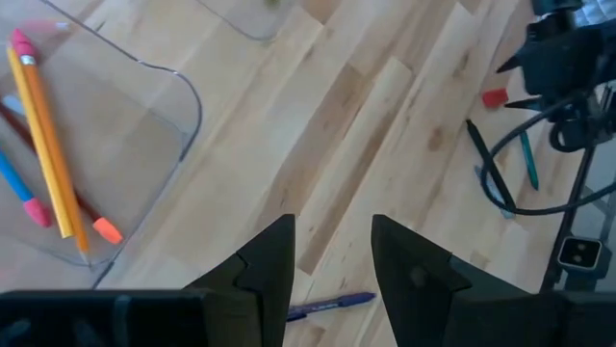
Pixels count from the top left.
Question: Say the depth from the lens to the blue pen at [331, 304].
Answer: 332 mm

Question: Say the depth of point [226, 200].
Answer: 309 mm

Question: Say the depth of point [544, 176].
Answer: 464 mm

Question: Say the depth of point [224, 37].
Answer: 323 mm

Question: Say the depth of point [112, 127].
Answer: 281 mm

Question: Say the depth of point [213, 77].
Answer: 315 mm

